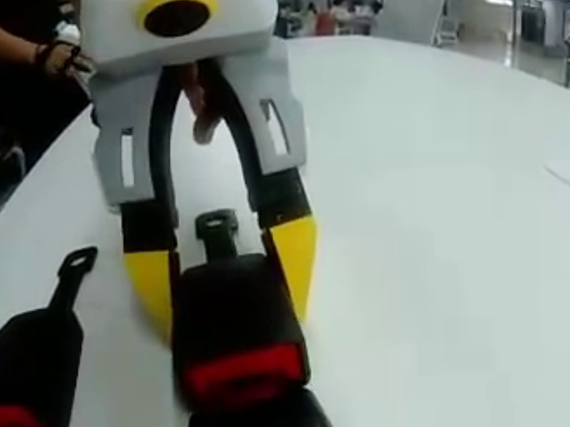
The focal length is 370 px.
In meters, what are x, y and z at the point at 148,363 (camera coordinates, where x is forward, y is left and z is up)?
(0.155, 0.065, -0.070)

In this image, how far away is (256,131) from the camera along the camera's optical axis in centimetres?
16.6

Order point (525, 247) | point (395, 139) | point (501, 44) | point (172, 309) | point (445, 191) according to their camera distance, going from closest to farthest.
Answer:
point (172, 309)
point (525, 247)
point (445, 191)
point (395, 139)
point (501, 44)

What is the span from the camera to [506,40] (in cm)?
413.2

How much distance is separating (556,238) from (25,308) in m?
0.379

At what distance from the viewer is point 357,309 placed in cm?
17.5

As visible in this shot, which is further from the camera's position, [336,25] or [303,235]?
[336,25]

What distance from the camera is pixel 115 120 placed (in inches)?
5.80

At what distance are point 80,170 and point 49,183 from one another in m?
0.046

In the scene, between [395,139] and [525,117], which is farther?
[525,117]

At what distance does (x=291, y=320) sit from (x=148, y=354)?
77 millimetres

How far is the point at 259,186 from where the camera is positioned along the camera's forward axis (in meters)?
0.168

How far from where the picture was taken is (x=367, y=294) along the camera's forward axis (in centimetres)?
18.5

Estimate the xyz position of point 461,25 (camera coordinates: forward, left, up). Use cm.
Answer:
(457.5, -264.0, 297.4)

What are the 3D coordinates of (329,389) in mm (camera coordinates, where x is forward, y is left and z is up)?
(137, -19, -71)

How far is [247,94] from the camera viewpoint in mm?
164

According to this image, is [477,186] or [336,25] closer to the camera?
[477,186]

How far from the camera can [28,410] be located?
0.342 feet

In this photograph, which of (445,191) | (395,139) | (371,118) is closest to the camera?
(445,191)

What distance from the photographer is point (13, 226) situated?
31.8 centimetres

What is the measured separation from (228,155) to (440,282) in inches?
10.09

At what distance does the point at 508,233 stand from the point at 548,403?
13.4 centimetres

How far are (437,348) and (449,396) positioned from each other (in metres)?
0.026
